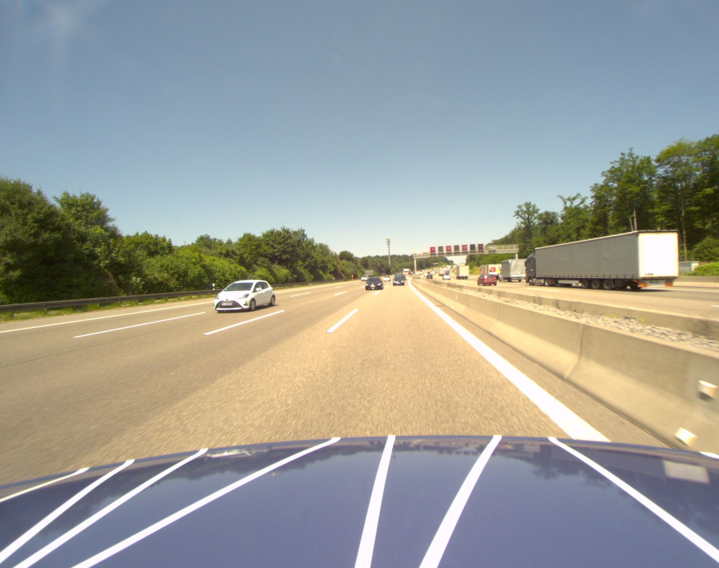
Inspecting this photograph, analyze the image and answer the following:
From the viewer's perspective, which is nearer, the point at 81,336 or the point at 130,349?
the point at 130,349

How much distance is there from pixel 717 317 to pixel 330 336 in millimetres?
12340

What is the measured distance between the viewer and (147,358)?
7.48 metres

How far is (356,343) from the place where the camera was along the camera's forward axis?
7881mm

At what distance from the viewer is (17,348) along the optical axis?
30.8 ft

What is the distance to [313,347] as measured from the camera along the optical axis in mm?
7692

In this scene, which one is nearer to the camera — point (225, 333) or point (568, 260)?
point (225, 333)

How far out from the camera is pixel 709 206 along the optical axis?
56845 mm

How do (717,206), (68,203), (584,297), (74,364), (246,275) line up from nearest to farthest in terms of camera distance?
(74,364)
(584,297)
(68,203)
(246,275)
(717,206)

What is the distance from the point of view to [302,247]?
268 feet

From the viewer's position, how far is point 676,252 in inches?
640

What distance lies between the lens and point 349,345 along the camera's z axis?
776cm

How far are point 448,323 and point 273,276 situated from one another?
5111 cm

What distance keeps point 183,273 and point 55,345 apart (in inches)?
1104

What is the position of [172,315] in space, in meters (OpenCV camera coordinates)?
(-8.95, 1.50, 16.36)

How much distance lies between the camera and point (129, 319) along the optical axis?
15.2 m

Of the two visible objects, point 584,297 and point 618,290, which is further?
point 618,290

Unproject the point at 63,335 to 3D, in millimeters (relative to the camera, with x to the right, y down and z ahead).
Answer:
(-9397, 1660, 11211)

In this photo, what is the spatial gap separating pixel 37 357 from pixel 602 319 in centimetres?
1266

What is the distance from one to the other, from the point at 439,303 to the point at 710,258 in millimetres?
16242

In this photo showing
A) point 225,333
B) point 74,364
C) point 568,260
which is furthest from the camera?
point 568,260

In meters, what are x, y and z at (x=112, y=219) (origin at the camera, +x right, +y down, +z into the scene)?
(-21.36, -5.70, 29.94)

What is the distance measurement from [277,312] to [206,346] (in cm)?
756
